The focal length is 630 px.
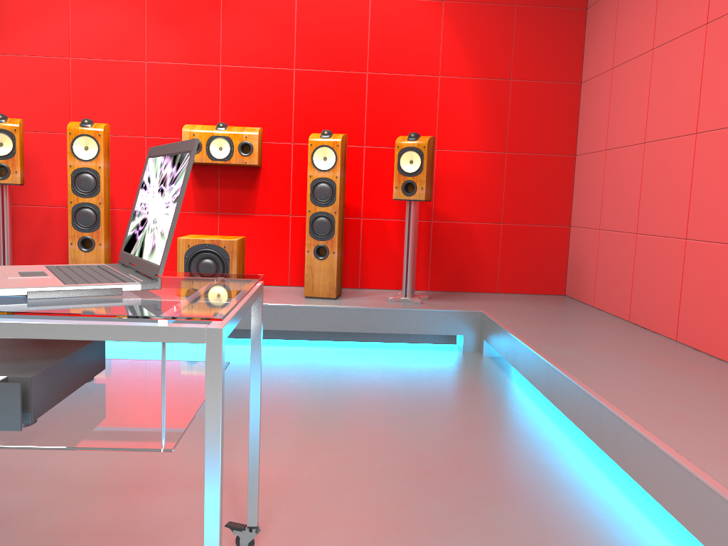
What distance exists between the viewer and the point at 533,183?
447cm

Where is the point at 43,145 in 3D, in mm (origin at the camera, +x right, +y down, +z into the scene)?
(-2184, -868, 4289)

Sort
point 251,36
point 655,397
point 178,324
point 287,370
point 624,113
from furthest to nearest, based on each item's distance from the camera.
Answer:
1. point 251,36
2. point 624,113
3. point 287,370
4. point 655,397
5. point 178,324

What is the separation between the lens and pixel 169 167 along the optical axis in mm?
1269

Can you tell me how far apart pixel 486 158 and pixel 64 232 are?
298 centimetres

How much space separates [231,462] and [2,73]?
11.5ft

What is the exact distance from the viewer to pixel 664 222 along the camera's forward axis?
3.24 m

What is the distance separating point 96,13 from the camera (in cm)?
421

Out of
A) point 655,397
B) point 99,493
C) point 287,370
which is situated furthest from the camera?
point 287,370

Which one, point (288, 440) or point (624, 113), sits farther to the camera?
point (624, 113)

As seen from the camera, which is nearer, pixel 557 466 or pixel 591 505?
pixel 591 505

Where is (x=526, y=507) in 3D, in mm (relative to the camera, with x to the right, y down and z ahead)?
(476, 687, 1849)

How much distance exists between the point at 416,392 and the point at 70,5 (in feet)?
11.3

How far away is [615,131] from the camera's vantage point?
3.84 m

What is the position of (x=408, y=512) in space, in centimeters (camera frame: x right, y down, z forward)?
(13, 68, 179)

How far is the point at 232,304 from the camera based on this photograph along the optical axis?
3.49ft

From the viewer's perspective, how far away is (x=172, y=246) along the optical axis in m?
4.41

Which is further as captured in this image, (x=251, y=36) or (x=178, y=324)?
(x=251, y=36)

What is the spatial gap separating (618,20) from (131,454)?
11.9 feet

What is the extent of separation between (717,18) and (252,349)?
8.71 feet

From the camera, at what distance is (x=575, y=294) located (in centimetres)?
439

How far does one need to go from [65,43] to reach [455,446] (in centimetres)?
372

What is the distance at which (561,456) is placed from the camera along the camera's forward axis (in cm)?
224
